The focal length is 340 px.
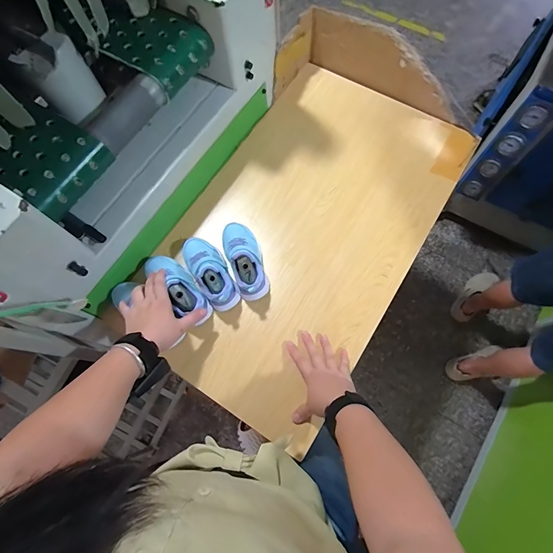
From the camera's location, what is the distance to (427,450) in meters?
1.283

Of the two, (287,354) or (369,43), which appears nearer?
(287,354)

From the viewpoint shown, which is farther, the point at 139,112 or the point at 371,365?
the point at 371,365

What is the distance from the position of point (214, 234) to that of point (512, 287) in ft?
3.132

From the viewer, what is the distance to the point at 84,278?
0.580 metres

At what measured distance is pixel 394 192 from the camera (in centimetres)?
76.3

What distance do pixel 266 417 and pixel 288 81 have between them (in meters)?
0.784

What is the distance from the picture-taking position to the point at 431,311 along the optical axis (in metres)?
1.419

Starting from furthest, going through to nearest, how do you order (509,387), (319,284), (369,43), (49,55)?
(509,387) > (369,43) > (319,284) > (49,55)

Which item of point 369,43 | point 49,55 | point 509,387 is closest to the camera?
point 49,55

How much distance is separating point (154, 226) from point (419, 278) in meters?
1.141

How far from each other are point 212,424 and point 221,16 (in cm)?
126.5

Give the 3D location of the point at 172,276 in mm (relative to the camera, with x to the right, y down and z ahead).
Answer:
(-190, 1, 627)

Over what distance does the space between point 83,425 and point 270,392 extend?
0.313 m

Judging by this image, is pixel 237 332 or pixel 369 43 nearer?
pixel 237 332

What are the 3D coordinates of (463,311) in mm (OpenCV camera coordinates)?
(751, 139, 1369)

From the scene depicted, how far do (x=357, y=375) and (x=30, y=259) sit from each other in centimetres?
118.3

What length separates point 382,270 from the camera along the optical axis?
2.298 ft

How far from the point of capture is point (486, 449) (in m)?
1.226

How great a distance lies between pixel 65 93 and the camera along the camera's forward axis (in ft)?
1.873

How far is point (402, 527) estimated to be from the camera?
31.8 centimetres

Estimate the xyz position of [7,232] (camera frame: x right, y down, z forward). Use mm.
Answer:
(-337, -55, 428)

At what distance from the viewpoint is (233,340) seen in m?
0.667
